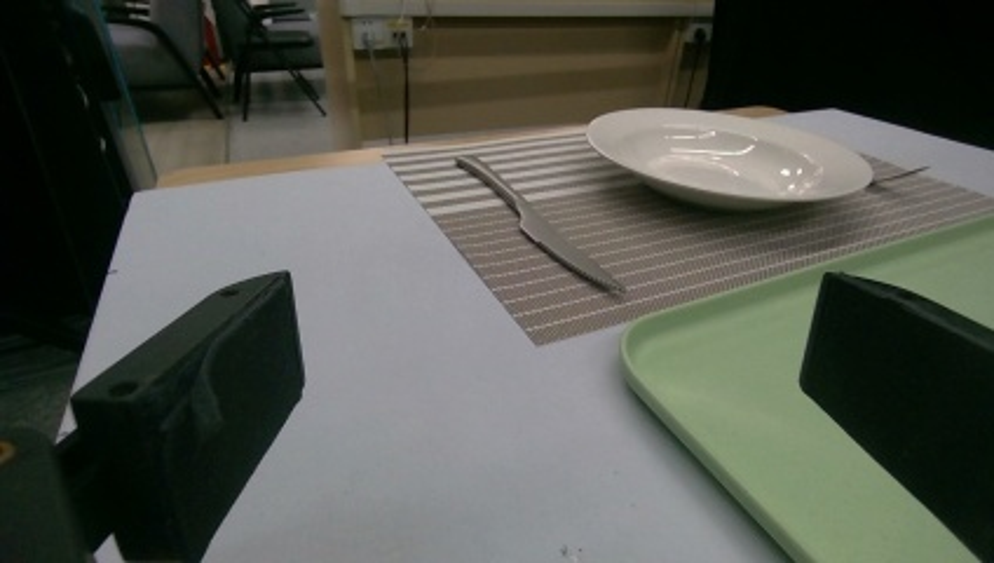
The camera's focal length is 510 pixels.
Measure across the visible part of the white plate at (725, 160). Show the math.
Real span ≈ 19.4 cm
Opposite edges: (590, 139), (863, 185)
Span in the image = √((863 - 590)² + (185 - 139)²) = 277 px
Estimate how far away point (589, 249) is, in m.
0.327
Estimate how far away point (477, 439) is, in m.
0.197
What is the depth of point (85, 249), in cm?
111.8
